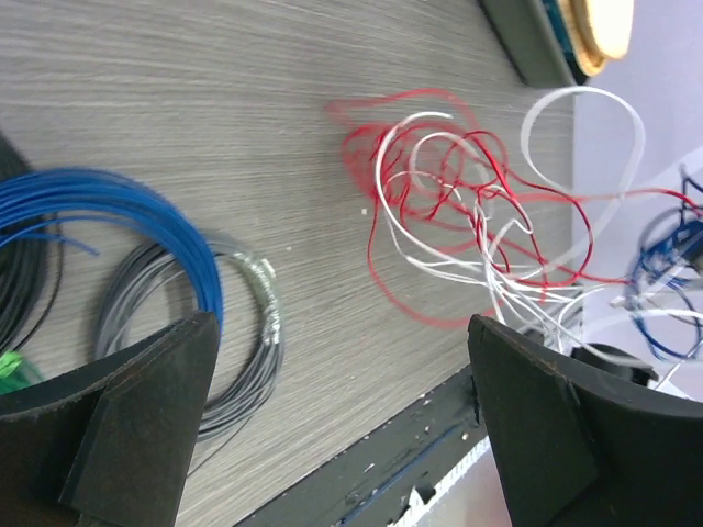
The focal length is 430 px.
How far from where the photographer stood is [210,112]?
9.74 inches

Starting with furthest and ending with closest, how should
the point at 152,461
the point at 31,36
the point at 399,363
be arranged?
the point at 399,363
the point at 31,36
the point at 152,461

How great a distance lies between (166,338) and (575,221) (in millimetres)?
754

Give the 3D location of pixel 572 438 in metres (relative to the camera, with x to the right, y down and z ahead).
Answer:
(0.041, 0.032, 0.080)

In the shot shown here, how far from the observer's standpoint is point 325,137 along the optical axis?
12.28 inches

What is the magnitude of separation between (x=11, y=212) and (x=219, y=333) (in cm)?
9.8

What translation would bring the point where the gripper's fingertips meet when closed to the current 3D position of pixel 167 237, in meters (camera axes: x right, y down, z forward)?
(-0.088, -0.032, 0.062)

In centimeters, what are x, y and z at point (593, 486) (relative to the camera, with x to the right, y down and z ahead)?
(4.2, 3.8, 7.3)

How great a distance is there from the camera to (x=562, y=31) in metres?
0.447

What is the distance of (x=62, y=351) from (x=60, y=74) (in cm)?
12.8

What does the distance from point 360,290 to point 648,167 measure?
587 mm

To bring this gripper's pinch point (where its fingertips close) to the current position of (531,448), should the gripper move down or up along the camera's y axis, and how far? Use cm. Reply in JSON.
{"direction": "down", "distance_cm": 2.3}

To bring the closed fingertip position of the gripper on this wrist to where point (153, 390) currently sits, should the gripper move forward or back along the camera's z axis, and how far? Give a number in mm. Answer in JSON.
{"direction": "back", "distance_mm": 51}

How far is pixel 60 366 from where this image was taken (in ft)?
0.662

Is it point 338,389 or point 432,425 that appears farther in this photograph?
point 432,425

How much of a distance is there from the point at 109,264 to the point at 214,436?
11.8cm

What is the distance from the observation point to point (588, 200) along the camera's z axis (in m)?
0.741

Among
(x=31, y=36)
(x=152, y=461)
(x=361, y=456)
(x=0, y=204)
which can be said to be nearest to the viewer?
(x=152, y=461)

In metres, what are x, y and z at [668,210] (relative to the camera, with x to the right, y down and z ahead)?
(0.492, -0.087, 0.665)

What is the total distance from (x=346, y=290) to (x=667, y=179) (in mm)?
605

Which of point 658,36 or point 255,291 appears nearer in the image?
point 255,291

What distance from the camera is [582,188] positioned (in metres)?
0.737

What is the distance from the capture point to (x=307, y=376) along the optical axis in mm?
317

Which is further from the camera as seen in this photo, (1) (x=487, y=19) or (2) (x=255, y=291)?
(1) (x=487, y=19)

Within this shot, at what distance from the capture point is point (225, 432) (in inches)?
10.46

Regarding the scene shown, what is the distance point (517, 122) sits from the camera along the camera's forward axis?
54.0 centimetres

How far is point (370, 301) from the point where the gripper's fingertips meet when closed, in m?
0.214
